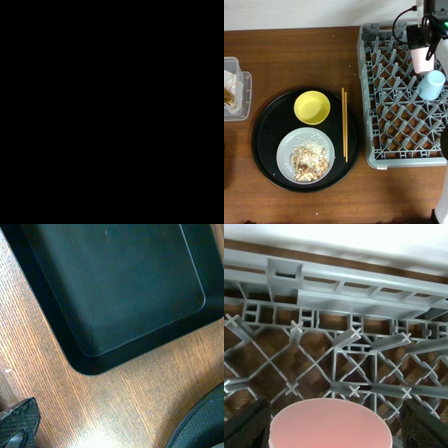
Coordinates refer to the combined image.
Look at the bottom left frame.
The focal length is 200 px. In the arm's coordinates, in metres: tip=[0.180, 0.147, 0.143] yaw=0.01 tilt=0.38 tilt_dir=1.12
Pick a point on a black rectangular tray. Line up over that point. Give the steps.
Black rectangular tray: at (125, 286)
Going straight down, the gripper lands at: (116, 351)
Gap right in the image ~ 0.011 m
Gap up in the image ~ 0.076 m
Image right, in the arm's axes = (cos(yaw), sin(yaw)) = (cos(0.01), sin(0.01)) = (1.000, 0.010)
Image up, in the arm's axes = (-sin(yaw), cos(yaw)) = (-0.010, 1.000)
Move = gap right * image right + gap up * image up = 0.011 * (1.000, 0.010) + 0.076 * (-0.010, 1.000) = (0.010, 0.076) m
New position = tip + move = (0.180, 0.147) + (0.010, 0.076) = (0.190, 0.223) m
Distance to move = sqrt(0.010**2 + 0.076**2) = 0.077 m
Lined up to begin with (within 0.02 m)? 0.077 >= 0.02, so no
